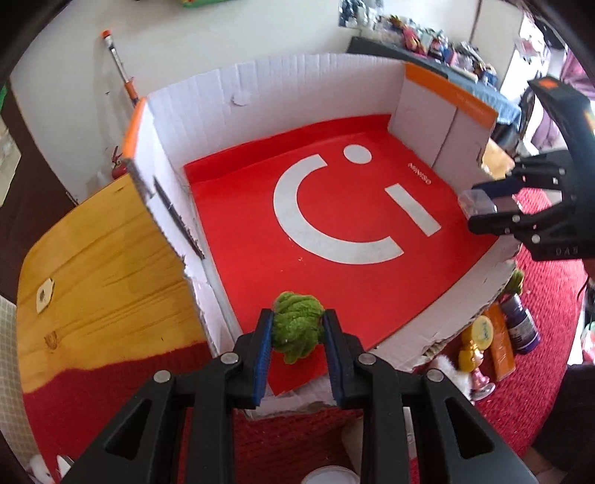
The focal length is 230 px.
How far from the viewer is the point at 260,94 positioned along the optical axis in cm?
15.5

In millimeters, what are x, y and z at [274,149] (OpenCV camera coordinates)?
(-22, -105, 210)

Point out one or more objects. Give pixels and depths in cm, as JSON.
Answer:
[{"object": "cardboard box", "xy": [268, 85], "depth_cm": 15.0}]

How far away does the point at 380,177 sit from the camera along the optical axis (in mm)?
208

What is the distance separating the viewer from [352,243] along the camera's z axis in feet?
0.572

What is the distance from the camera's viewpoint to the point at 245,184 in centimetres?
20.5

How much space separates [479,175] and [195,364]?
1.056 ft

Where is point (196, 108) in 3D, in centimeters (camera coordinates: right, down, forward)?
(-8.2, -11.9, 14.3)

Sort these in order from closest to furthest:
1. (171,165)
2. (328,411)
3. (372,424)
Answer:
(372,424) < (328,411) < (171,165)

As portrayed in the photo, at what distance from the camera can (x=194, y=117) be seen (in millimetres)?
149

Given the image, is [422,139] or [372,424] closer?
[372,424]

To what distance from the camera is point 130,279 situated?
0.578 ft

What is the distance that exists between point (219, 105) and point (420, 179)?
8.34 inches

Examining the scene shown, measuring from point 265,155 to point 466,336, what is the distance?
244 millimetres

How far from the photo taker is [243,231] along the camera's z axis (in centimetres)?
18.2

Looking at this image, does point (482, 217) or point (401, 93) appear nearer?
point (482, 217)

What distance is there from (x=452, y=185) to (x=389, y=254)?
14.0 centimetres

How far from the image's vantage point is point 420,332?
124 millimetres
